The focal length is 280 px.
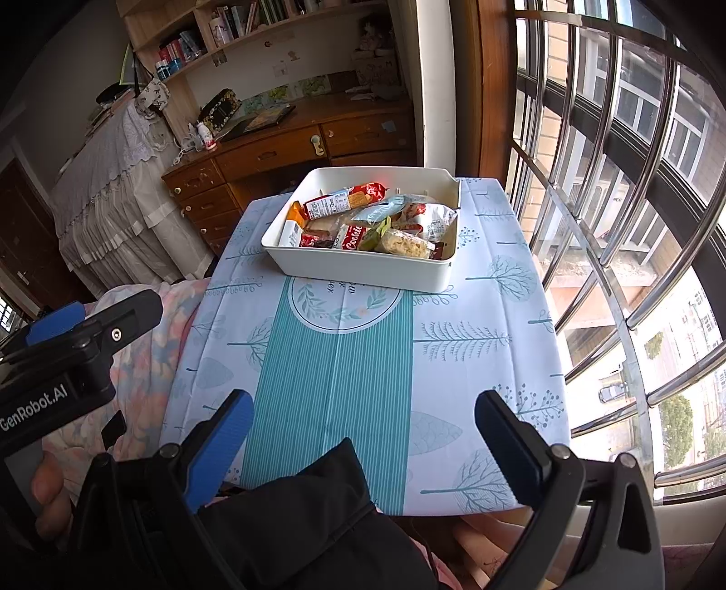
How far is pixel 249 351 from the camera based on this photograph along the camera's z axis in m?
0.431

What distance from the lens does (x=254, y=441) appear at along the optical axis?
349 mm

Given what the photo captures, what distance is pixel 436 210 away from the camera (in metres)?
0.385

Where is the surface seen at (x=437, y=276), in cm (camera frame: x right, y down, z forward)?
(10.3, -5.0, 37.8)

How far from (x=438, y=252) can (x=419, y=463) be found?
11.85 inches

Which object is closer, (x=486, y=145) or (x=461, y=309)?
(x=461, y=309)

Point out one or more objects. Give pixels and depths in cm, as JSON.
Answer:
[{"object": "white rectangular bin", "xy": [359, 272], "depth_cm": 42.4}, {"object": "red cookie pack", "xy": [352, 236], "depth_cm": 45.7}, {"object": "long red biscuit pack", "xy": [340, 202], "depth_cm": 49.6}]

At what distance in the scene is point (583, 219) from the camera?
37.2cm

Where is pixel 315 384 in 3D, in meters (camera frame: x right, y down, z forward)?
(-0.070, 0.103, 0.383)

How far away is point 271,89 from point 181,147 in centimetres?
57.1

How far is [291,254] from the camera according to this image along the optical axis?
427 millimetres

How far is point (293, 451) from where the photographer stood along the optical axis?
0.335 metres

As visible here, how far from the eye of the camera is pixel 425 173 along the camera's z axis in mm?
485

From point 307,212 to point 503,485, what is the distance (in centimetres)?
54.8

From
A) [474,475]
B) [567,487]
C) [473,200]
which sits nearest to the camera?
[567,487]

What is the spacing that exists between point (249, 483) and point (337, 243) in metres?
0.402

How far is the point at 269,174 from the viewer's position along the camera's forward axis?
1381mm

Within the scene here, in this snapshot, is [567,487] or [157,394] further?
[157,394]
